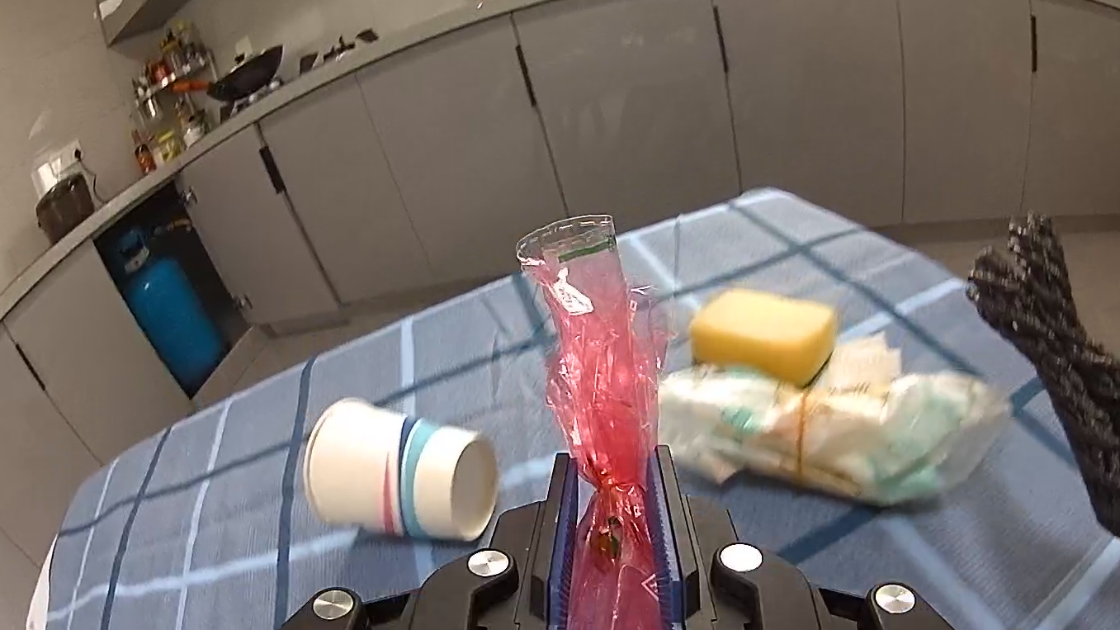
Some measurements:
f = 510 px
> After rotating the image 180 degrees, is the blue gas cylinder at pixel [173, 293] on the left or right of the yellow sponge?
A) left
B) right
B)
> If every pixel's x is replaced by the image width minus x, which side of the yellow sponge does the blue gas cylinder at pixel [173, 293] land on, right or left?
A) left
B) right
B)
